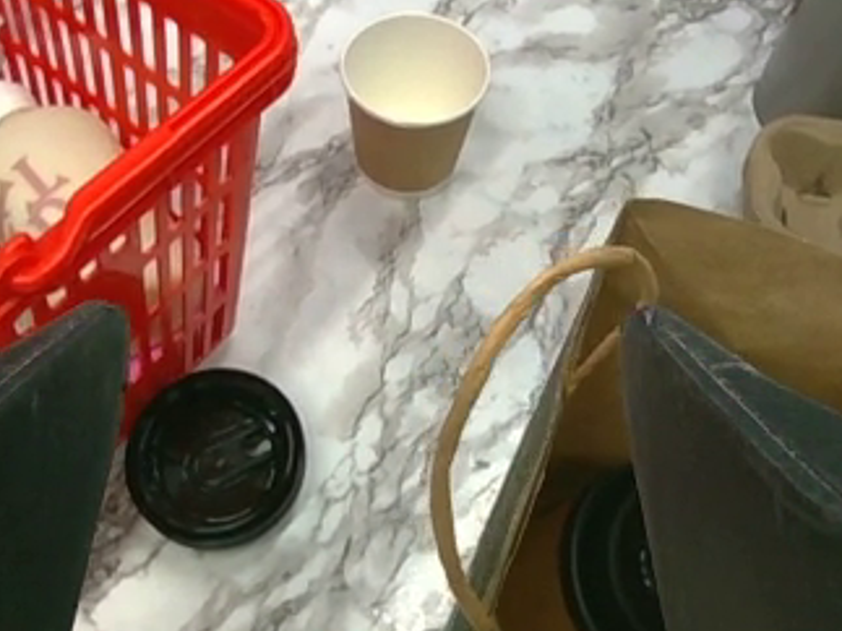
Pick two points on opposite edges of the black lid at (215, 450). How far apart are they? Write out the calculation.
Real span ≈ 9.1 cm
Edges: (215, 368), (215, 548)
Span in the image = 548 - 368 = 180 px
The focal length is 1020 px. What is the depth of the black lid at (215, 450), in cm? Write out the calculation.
Distance from the camera = focal length · real span / span in the image = 1020 · 9.1 / 180 = 51.6 cm
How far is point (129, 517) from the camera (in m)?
0.524
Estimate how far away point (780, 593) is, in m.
0.086
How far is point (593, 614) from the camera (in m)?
0.395
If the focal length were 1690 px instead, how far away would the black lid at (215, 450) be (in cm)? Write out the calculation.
Distance from the camera = focal length · real span / span in the image = 1690 · 9.1 / 180 = 85.4 cm
